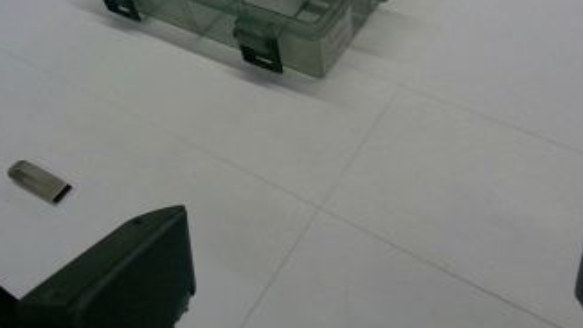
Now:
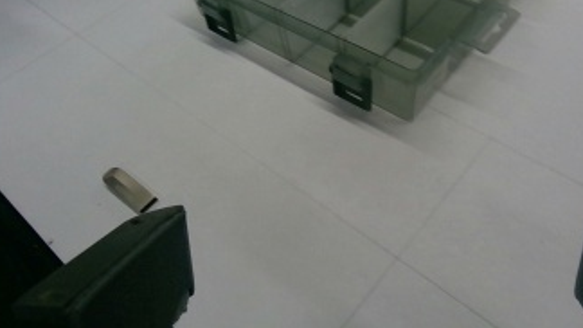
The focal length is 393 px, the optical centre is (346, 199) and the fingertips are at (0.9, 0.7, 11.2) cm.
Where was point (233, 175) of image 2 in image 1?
[149, 153]
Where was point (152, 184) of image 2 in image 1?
[64, 172]
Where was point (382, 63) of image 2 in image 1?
[290, 24]
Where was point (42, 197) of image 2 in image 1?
out of view
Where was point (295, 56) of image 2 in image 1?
[203, 29]
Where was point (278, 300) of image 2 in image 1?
[204, 266]
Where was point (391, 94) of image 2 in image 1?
[299, 53]
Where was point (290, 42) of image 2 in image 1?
[194, 13]
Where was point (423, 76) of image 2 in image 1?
[325, 29]
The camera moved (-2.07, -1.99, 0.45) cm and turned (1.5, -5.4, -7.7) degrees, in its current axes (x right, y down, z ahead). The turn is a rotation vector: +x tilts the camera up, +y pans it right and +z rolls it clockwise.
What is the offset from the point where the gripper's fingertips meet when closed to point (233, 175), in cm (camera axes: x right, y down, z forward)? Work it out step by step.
In image 1: (149, 153)
Lens distortion: small
Without the rotation = (149, 153) rotated by (-1.5, 5.4, 7.7) degrees = (201, 143)
Parallax in x = 201 - 233 = -32 px
Pixels from centre = 201 - 346 = -145 px
Depth = (focal length * move right - pixels from centre * move ahead) / parallax = (393 * (-2.07) - (-145) * 0.45) / (-32) = (-813.51 - (-65.25)) / (-32) = -748.26 / (-32) = 23.4 cm
Right of the camera = (x - centre x) * depth / focal length = (233 - 346) * 23.4 / 393 = -6.7 cm
Down from the camera = (y - centre y) * depth / focal length = (175 - 199) * 23.4 / 393 = -1.4 cm
Offset = (right, down, depth) - fingertips = (-6.7, -1.4, 23.4) - (0.9, 0.7, 11.2) = (-7.6, -2.1, 12.2) cm
Between the fingers? no
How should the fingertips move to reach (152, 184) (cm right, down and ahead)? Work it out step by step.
In image 1: (64, 172)
Lens distortion: small
Without the rotation = (64, 172) rotated by (-1.5, 5.4, 7.7) degrees = (122, 151)
Parallax in y = 151 - 184 = -33 px
Pixels from centre = 151 - 199 = -48 px
Depth = (focal length * move down - pixels from centre * move ahead) / parallax = (393 * (-1.99) - (-48) * 0.45) / (-33) = (-782.07 - (-21.6)) / (-33) = -760.47 / (-33) = 23.0 cm
Right of the camera = (x - centre x) * depth / focal length = (152 - 346) * 23.0 / 393 = -11.4 cm
Down from the camera = (y - centre y) * depth / focal length = (184 - 199) * 23.0 / 393 = -0.9 cm
Offset = (right, down, depth) - fingertips = (-11.4, -0.9, 23.0) - (0.9, 0.7, 11.2) = (-12.3, -1.6, 11.8) cm
Between the fingers? no
